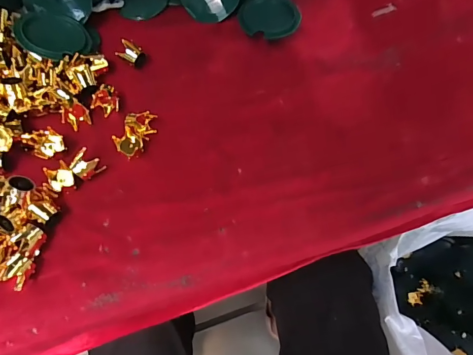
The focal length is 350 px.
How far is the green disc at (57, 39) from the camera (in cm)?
38.8
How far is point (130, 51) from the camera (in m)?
0.394
